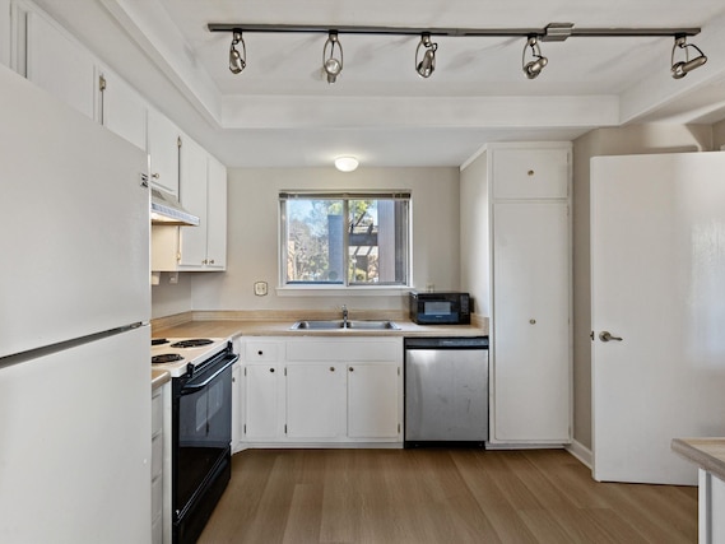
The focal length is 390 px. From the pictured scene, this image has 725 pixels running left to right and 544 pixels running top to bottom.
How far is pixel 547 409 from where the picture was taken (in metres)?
2.90

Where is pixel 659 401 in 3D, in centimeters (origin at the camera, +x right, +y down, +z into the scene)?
(176, 77, 243)

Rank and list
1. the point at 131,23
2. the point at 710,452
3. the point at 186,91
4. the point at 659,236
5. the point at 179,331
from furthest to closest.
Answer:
the point at 179,331, the point at 659,236, the point at 186,91, the point at 131,23, the point at 710,452

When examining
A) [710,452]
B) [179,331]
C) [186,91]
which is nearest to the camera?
[710,452]

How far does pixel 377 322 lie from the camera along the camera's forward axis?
3.40 metres

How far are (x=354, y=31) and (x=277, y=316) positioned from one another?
238 centimetres

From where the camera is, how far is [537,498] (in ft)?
7.61

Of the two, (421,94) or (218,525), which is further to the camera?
(421,94)

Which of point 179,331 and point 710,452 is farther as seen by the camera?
point 179,331

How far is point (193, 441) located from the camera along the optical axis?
1.86 m

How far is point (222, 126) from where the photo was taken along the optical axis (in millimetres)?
2425

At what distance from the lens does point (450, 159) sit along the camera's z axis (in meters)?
3.33

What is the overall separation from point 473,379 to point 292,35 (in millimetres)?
2428

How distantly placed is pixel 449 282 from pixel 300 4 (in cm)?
250

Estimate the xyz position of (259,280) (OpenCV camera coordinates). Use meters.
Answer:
(-0.93, 0.08, 3.50)

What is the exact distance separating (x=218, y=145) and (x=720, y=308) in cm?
334

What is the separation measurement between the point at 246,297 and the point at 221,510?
69.1 inches

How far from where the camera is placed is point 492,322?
289 cm

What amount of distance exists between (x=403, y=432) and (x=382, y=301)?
112 cm

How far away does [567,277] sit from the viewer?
289cm

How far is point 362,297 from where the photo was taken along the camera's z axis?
3.53m

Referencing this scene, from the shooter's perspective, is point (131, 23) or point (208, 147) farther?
point (208, 147)

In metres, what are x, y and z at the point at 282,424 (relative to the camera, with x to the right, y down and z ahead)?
(-0.59, 1.12, 2.85)
